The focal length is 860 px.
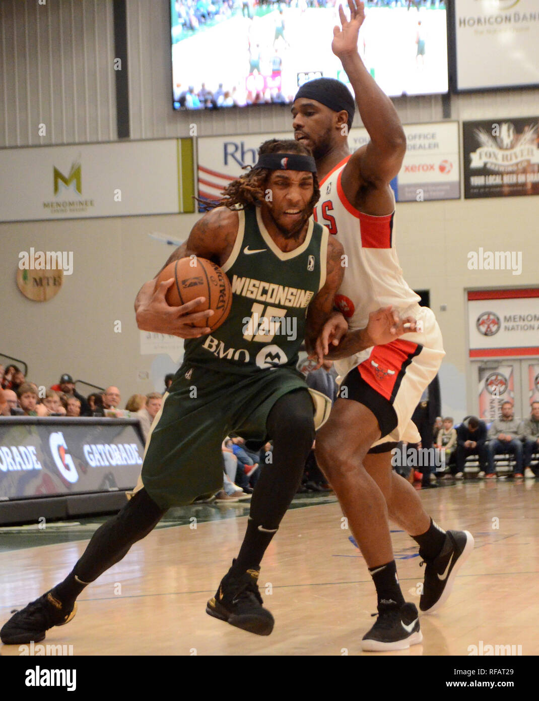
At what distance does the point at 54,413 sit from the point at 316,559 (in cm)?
497

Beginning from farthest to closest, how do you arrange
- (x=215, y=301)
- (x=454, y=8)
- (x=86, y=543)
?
(x=454, y=8), (x=86, y=543), (x=215, y=301)

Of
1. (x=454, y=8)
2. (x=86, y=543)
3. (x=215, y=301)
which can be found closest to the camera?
(x=215, y=301)

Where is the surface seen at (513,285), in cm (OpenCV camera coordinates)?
(455, -121, 1595)

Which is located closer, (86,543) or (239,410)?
(239,410)

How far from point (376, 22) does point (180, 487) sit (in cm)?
1484

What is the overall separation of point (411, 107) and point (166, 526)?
37.7 ft

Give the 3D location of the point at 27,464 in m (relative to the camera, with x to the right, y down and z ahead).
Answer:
(-2.02, 0.95, 7.13)

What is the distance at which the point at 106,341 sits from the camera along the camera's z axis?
1666cm

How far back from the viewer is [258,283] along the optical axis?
2830mm

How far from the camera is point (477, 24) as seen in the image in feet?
52.1

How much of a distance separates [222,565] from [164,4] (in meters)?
14.4

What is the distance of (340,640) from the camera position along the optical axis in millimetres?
2873

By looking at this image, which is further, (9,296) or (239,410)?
(9,296)

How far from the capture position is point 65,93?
677 inches

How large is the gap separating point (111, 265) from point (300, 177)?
14.4m

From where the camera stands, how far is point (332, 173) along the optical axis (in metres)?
3.24

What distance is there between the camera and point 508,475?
1387cm

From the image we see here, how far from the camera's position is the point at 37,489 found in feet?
23.5

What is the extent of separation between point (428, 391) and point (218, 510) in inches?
247

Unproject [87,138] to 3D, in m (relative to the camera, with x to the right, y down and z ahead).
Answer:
(-3.61, -4.21, 17.00)

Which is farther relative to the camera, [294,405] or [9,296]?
[9,296]

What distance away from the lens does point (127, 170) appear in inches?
657
